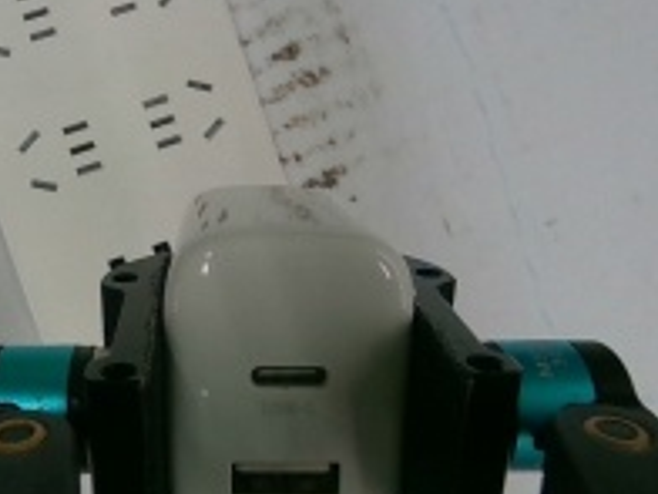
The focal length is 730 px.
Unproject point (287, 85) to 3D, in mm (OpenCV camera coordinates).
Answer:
(-15, -56, 256)

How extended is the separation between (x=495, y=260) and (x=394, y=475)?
189mm

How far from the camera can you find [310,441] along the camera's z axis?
91 mm

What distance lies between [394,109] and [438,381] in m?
0.191

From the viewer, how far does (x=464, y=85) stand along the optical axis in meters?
0.275

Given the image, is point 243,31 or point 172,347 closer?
point 172,347

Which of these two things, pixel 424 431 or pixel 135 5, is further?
pixel 135 5

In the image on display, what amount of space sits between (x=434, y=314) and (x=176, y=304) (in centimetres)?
3.2

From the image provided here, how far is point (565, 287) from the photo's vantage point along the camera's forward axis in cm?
28.4

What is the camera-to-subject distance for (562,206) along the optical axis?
284 mm

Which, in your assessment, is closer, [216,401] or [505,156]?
[216,401]

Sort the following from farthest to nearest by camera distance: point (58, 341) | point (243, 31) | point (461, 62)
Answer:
point (461, 62)
point (243, 31)
point (58, 341)

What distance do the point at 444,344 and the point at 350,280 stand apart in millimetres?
13

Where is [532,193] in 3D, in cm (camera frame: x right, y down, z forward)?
(7.1, -1.9, 28.1)

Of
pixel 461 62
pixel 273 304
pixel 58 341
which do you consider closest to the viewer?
pixel 273 304

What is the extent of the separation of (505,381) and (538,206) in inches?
8.27

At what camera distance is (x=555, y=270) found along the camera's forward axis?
28.3 cm

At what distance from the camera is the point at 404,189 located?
10.54 inches

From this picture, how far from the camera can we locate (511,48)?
0.918ft

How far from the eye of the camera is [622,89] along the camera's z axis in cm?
29.1

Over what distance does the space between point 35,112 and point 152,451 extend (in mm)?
156

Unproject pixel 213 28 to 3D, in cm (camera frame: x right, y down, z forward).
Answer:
(-3.6, -6.6, 22.1)

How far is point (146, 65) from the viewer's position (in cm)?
21.5
